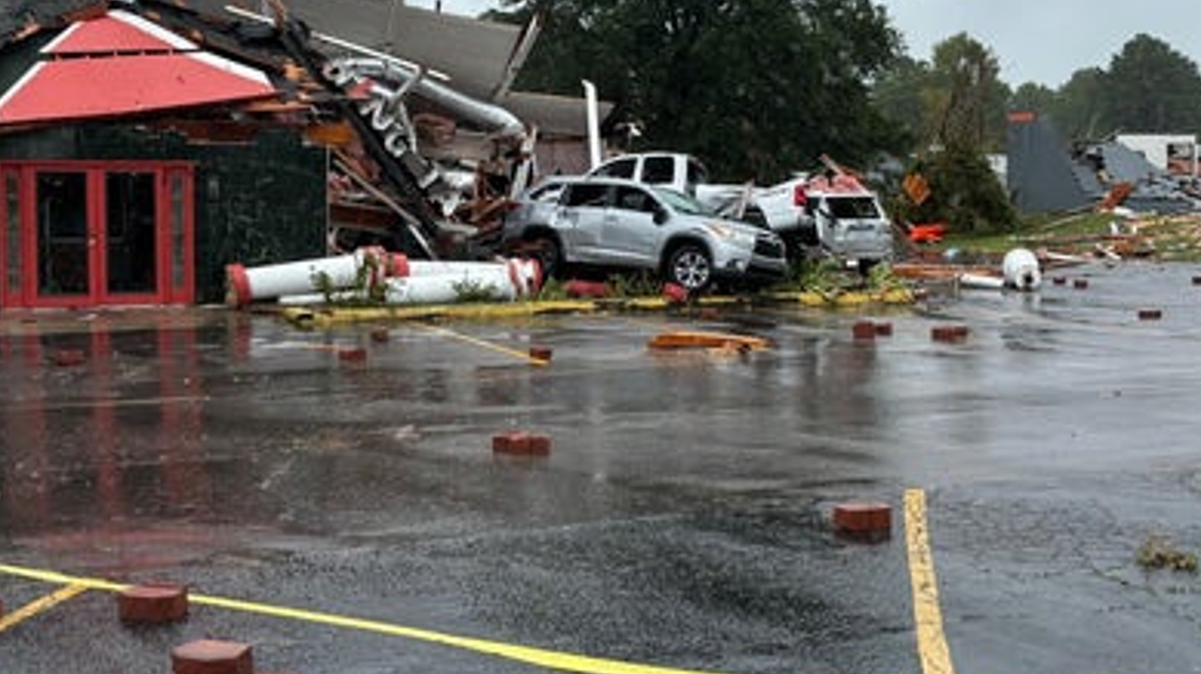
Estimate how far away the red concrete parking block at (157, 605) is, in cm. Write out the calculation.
Endpoints: (116, 602), (190, 602)
Real size: about 28.3 cm
Apparent size = 190 - 116 = 74 px
Focal length: about 1580 px
Depth = focal length * real size / apparent size = 1580 * 28.3 / 74 = 604.2 cm
